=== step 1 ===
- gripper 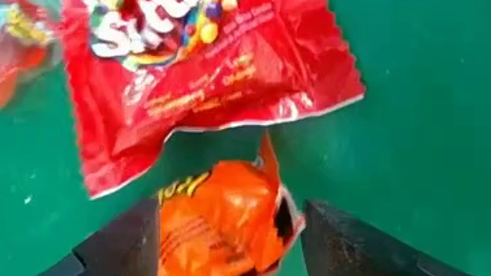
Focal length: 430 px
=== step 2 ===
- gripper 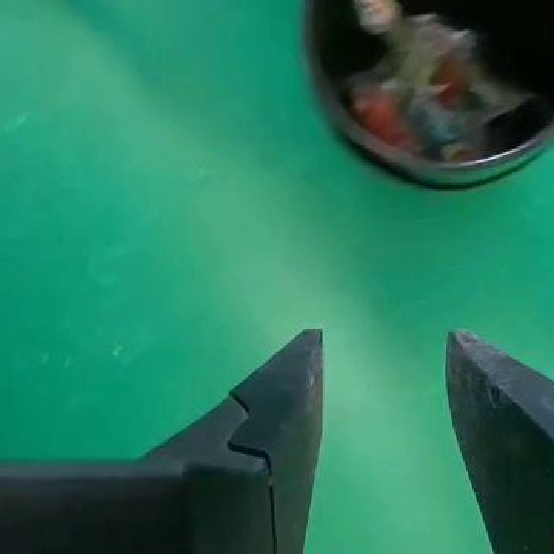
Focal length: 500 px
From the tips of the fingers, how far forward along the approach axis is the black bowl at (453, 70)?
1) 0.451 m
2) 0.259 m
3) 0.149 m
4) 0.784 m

2

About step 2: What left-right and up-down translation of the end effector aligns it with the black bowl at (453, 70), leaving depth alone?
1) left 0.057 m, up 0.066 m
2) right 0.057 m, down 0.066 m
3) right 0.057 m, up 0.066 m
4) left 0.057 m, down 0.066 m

3

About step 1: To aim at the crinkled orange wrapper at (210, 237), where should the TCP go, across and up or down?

left 0.008 m, down 0.008 m

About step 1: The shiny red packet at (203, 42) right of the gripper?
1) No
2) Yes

1

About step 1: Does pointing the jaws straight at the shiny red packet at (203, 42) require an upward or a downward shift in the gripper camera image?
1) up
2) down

1

